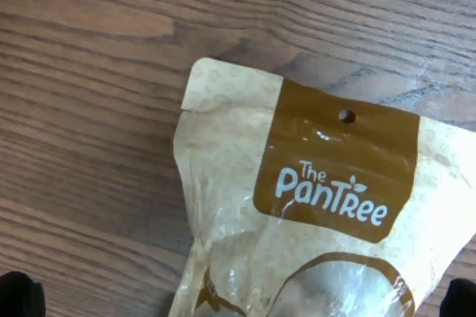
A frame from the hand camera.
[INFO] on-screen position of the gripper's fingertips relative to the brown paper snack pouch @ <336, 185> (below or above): below
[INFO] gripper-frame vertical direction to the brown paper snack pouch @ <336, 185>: down
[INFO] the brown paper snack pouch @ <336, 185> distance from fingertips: 10.1 cm
